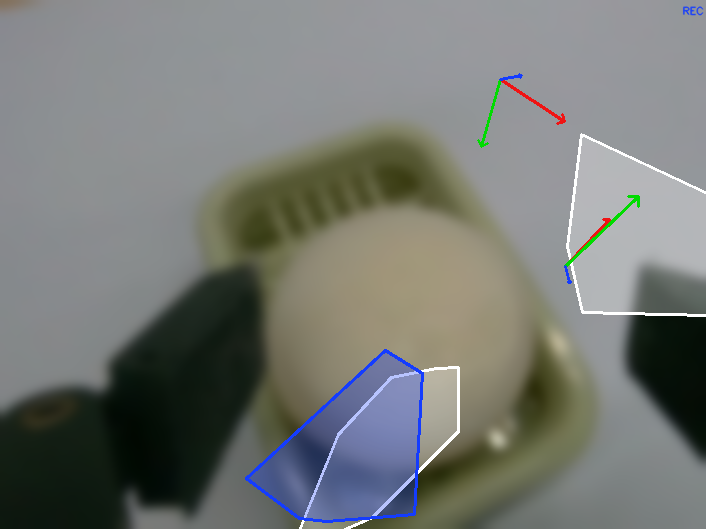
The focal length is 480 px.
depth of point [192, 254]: 7 inches
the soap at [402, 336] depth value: 4 inches
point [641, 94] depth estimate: 8 inches
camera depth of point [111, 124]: 9 inches
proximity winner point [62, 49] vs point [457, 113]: point [457, 113]
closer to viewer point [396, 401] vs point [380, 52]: point [396, 401]
